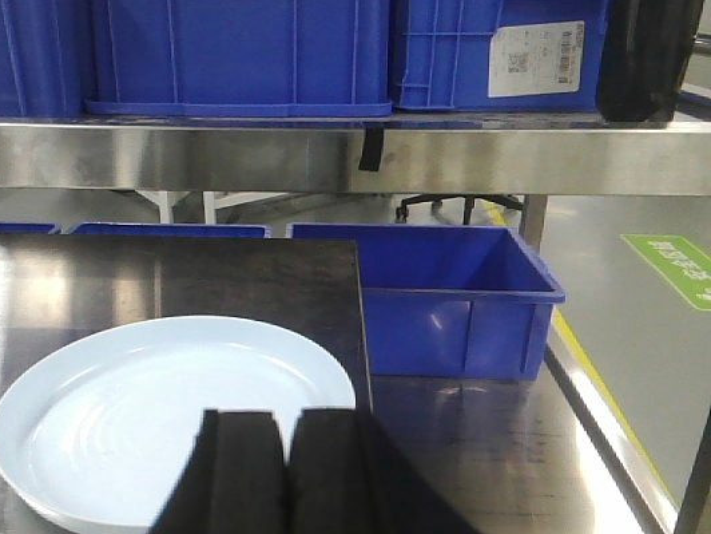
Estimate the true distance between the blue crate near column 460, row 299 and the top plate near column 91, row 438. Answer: around 33.2 in
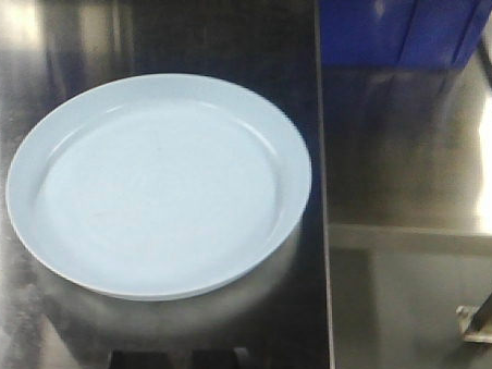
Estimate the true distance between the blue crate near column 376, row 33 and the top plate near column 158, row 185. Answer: around 32.6 in
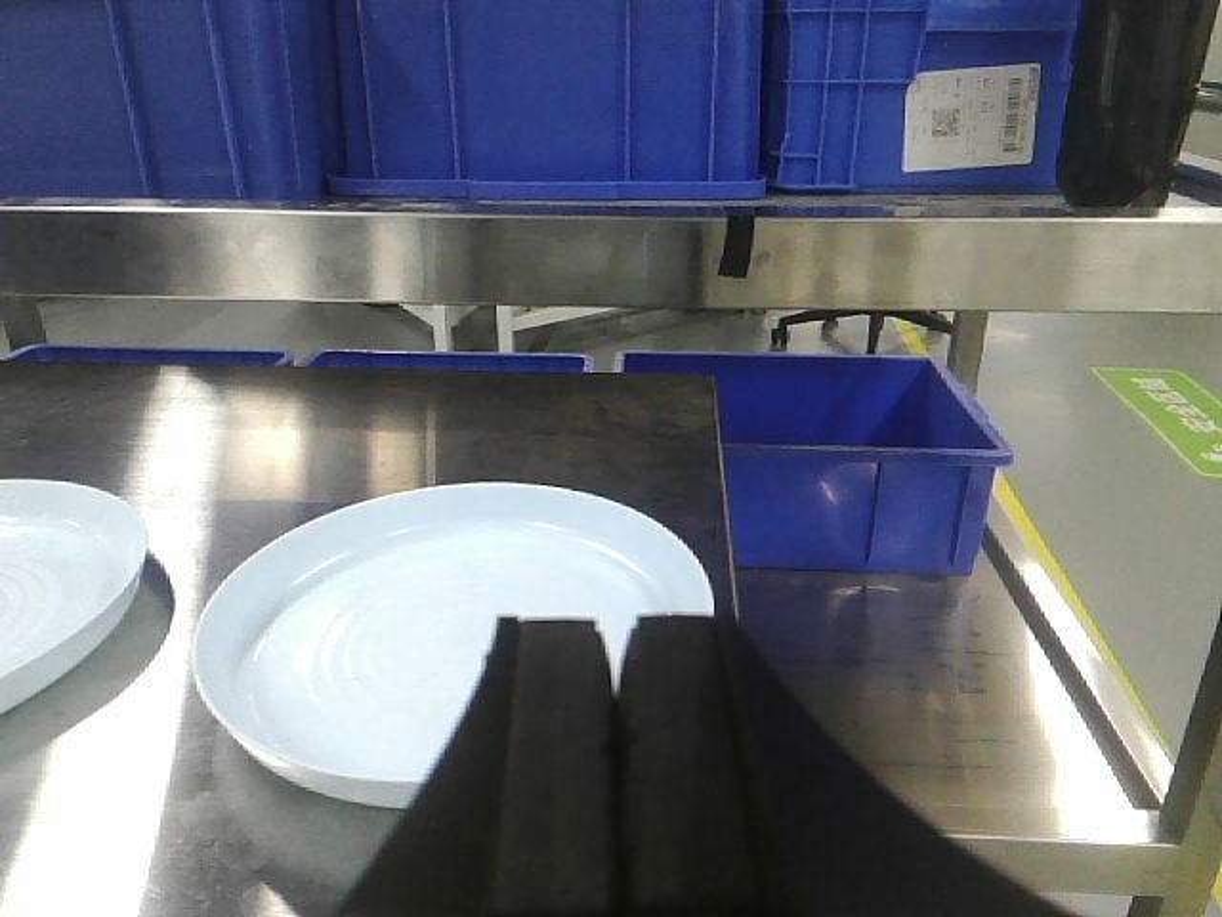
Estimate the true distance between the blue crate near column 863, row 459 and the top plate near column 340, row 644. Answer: around 33.0 in
